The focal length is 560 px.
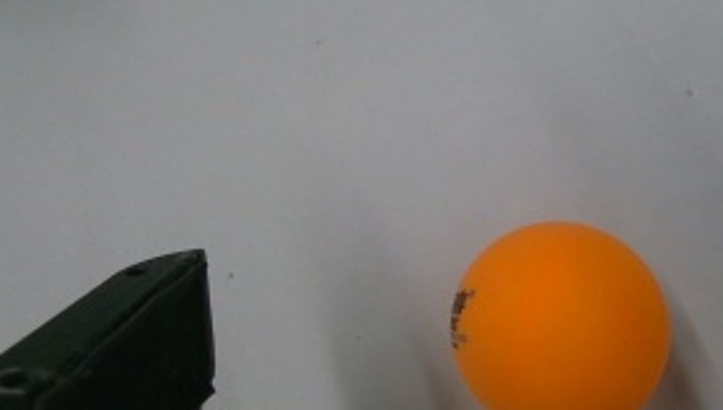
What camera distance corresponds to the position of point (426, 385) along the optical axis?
0.12 metres

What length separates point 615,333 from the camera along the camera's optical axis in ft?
0.27

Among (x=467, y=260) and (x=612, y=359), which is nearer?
(x=612, y=359)

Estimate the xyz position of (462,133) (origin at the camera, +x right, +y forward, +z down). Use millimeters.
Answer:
(26, 143, -18)

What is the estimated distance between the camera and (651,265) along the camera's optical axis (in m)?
0.12

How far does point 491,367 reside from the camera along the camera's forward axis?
3.52 inches

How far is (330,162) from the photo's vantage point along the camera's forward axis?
149mm

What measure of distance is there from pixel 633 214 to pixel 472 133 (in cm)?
4.4

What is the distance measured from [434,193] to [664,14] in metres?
0.08

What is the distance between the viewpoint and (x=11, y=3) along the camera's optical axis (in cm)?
20.2

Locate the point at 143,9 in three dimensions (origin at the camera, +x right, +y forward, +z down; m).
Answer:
(-0.067, 0.187, -0.061)

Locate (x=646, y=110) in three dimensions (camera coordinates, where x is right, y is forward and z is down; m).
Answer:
(0.071, 0.134, -0.024)

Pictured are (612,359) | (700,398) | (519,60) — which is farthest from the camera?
(519,60)

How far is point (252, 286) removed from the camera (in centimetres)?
14.0

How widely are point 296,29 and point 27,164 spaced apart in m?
0.09

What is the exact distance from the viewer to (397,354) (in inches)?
4.93

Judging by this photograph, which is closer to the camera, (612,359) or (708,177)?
(612,359)

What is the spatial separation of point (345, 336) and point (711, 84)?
0.11 meters

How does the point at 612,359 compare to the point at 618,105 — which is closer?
the point at 612,359

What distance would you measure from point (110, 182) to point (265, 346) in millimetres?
67

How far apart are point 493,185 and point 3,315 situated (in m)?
0.13

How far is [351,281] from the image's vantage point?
0.442 feet

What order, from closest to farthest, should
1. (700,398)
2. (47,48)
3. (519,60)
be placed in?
(700,398) → (519,60) → (47,48)
